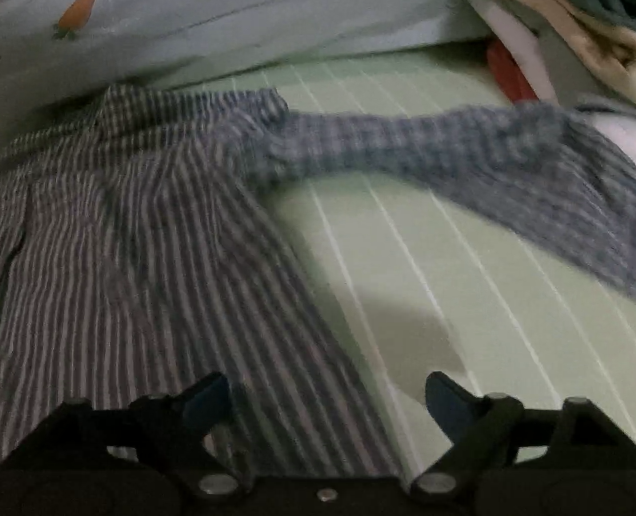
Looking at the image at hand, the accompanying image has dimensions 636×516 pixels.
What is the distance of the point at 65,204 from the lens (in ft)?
0.83

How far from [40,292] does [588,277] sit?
0.35 metres

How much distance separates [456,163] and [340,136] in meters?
0.08

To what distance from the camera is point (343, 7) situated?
35.8 centimetres

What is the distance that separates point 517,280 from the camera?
0.19 m

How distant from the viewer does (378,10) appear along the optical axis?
367mm

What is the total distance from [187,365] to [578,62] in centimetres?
36.9

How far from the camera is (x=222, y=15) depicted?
1.094ft

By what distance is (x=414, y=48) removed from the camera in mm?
457

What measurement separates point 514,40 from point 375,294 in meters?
0.35

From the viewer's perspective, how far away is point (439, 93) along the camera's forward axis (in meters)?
0.36

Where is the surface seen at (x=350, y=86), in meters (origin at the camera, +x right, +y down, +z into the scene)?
(0.033, -0.185, 0.371)

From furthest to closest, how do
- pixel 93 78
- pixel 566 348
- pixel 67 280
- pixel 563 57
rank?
1. pixel 93 78
2. pixel 563 57
3. pixel 67 280
4. pixel 566 348

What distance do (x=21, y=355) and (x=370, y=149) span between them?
0.839ft

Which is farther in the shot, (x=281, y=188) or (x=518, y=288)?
(x=281, y=188)

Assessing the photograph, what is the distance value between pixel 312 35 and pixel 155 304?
36.6 centimetres

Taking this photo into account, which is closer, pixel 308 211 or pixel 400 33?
pixel 308 211

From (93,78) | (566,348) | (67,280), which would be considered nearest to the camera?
(566,348)

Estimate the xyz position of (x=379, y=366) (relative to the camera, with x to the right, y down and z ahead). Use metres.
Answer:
(0.028, 0.049, 0.163)

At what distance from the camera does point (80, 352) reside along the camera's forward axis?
16.6 cm

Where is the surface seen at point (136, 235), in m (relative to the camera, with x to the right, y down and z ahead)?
(-0.117, -0.016, 0.221)

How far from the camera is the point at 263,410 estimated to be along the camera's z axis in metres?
0.14

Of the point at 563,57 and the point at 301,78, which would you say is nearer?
the point at 563,57
